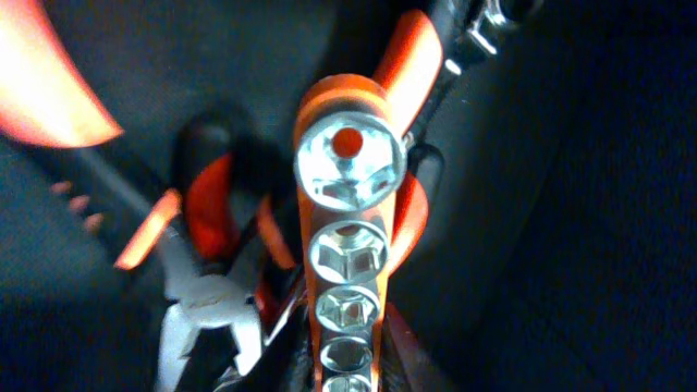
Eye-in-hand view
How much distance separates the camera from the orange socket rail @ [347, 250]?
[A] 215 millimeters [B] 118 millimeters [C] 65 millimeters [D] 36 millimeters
[C]
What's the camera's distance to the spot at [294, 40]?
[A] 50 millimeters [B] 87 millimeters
[B]
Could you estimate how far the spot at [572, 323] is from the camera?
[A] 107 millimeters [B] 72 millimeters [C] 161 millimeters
[A]
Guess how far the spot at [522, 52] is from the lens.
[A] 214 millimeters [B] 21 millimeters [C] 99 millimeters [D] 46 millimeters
[C]
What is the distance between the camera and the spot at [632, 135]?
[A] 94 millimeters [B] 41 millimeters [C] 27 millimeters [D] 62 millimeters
[A]
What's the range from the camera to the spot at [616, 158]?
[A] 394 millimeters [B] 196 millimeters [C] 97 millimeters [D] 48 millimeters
[C]
